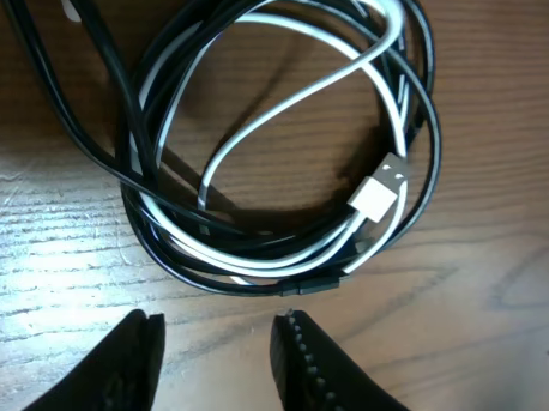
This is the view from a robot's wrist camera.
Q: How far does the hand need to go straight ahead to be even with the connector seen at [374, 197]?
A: About 68 mm along the axis.
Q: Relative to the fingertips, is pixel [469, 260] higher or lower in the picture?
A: Pixel [469, 260] is higher in the picture.
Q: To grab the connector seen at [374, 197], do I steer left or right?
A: I'm going with right.
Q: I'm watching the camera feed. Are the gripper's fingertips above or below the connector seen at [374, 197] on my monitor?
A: The gripper's fingertips appear below the connector seen at [374, 197] in the frame.
